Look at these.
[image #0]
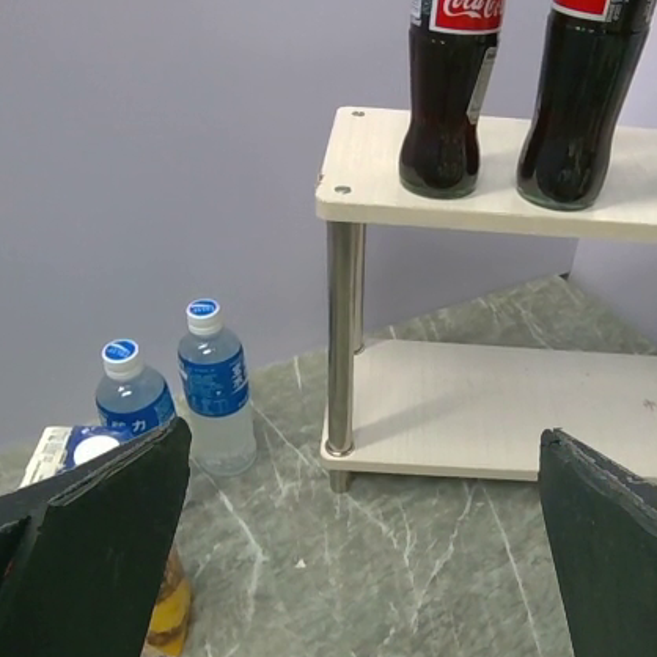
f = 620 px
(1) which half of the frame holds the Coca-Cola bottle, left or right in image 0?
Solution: right
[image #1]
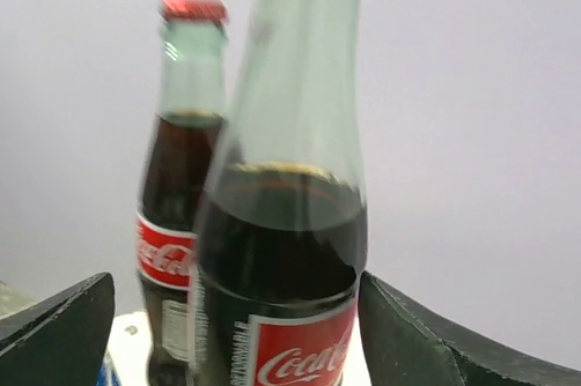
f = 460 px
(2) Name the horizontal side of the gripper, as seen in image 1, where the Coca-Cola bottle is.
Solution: left
